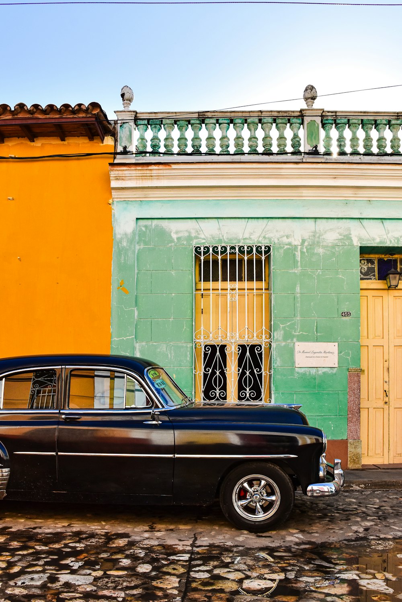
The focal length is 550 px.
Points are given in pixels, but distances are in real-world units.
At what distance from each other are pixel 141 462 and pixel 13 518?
4.77 feet

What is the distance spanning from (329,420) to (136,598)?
198 inches

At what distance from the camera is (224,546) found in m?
4.46

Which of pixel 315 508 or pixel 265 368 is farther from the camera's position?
pixel 265 368

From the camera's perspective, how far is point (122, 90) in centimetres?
875

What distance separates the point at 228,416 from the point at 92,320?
12.4ft

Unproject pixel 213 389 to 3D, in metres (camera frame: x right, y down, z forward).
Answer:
(0.19, 1.31, 8.16)

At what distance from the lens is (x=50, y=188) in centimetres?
862

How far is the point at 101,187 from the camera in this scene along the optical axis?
8516 mm

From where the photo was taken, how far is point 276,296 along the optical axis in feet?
26.9

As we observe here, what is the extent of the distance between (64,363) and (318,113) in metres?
5.64

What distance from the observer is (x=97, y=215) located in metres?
8.48

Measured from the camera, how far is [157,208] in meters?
8.42

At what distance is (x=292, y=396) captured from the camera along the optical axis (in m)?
7.98

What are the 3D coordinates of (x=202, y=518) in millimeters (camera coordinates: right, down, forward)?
(17, 2107, 5293)

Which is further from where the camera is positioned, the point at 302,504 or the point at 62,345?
the point at 62,345

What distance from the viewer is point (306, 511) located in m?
5.64

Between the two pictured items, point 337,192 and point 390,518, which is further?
point 337,192

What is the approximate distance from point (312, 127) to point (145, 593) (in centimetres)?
700

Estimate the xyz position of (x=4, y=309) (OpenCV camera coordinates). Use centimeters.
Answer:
(-302, 13, 842)

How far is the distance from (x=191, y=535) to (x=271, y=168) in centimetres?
544
